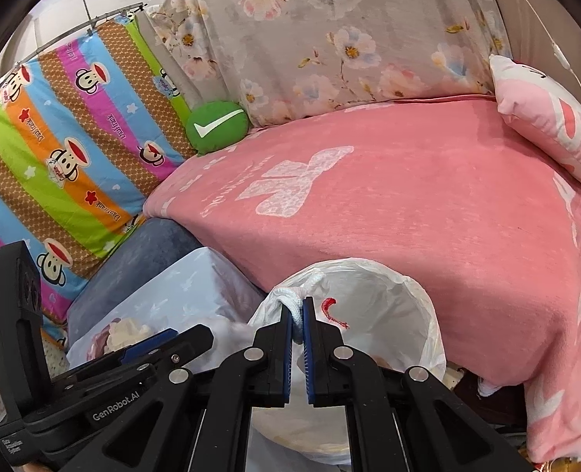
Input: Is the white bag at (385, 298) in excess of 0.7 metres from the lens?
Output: No
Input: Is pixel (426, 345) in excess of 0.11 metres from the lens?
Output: Yes
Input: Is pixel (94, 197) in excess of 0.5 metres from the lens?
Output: Yes
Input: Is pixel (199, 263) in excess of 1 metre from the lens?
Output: No
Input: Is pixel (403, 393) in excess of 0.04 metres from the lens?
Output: Yes
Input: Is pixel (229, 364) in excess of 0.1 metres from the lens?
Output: No
